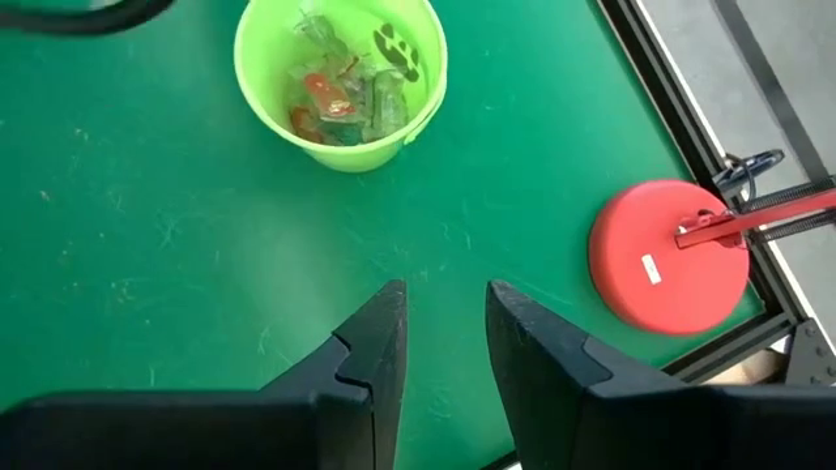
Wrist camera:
How far off are the gripper fingertips from the lime green cup at pixel (389, 31)? Give it in cm. Roughly is fine. 32
